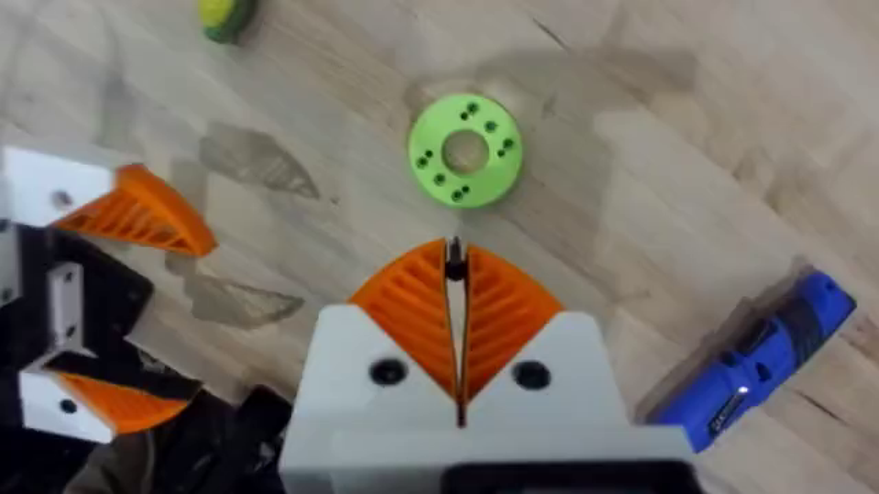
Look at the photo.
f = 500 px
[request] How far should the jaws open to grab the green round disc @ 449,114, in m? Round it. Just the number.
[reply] 0.09
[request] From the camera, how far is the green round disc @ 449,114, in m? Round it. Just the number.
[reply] 0.38
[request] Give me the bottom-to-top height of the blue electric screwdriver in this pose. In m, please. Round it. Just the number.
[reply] 0.04
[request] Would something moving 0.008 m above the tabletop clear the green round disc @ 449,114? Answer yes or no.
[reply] no
